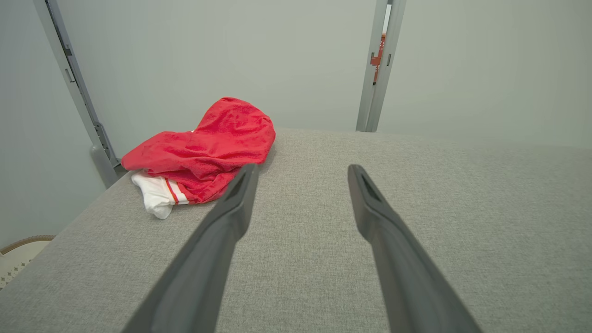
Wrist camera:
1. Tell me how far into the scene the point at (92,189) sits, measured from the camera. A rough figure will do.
Estimated at 64 centimetres.
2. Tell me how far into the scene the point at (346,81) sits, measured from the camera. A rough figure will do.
Estimated at 73 centimetres.
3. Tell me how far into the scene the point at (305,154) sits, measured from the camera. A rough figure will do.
Estimated at 38 centimetres.
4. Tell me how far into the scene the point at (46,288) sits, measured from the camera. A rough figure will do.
Estimated at 19 centimetres.
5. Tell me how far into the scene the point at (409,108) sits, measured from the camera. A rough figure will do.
Estimated at 77 centimetres.
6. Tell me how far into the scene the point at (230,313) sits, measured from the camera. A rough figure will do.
Estimated at 18 centimetres.
